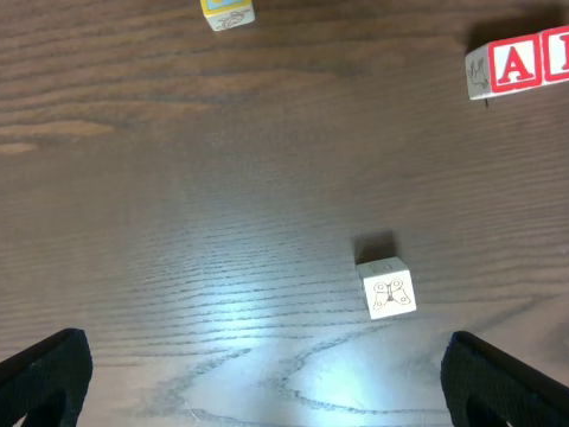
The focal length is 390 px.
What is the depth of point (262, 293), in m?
0.29
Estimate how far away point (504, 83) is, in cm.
22.3
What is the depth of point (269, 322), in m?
0.29
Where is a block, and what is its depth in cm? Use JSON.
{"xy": [384, 273], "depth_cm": 24.7}
